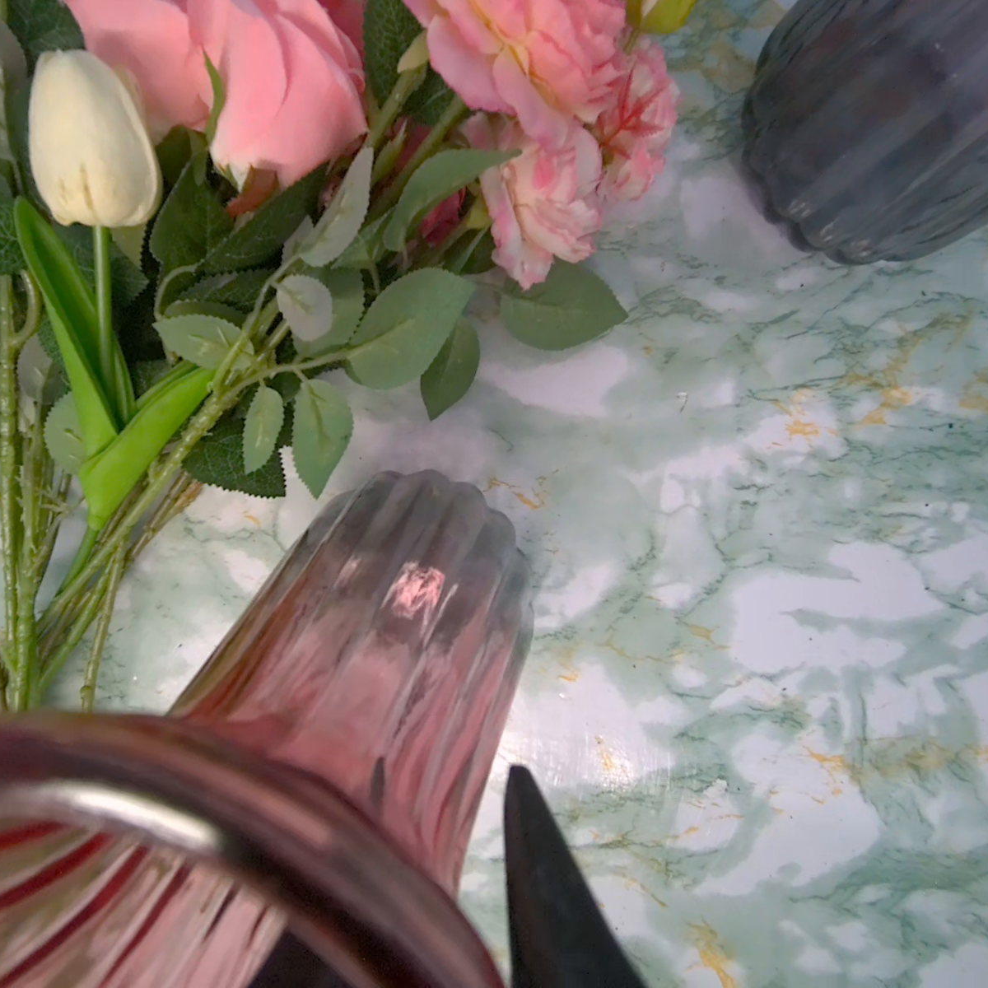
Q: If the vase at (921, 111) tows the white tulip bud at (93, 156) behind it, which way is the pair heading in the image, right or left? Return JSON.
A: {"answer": "right"}
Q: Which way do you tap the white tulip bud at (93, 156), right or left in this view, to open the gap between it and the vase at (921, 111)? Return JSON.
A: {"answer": "left"}
